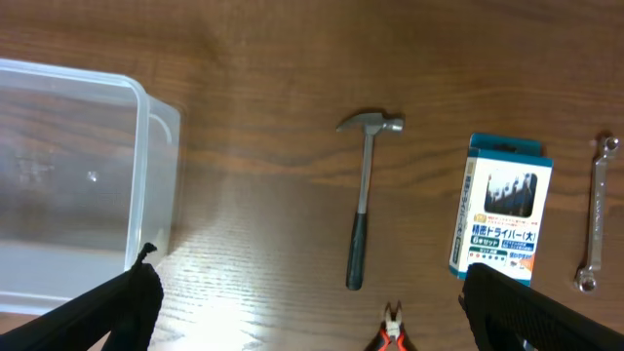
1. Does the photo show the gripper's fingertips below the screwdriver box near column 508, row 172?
yes
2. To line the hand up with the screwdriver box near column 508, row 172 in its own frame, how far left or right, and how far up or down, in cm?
right by 19.5cm, down by 5.6cm
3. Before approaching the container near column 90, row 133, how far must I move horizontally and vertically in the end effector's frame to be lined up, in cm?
left by 22.9cm, down by 2.5cm
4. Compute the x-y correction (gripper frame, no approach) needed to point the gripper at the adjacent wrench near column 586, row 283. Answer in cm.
right by 29.8cm, down by 17.6cm
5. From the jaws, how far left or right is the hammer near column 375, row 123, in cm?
right by 6.5cm
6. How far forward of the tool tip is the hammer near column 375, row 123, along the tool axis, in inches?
9.3in
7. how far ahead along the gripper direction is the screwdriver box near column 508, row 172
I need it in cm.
21.3cm
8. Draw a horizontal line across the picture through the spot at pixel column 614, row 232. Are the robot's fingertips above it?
no
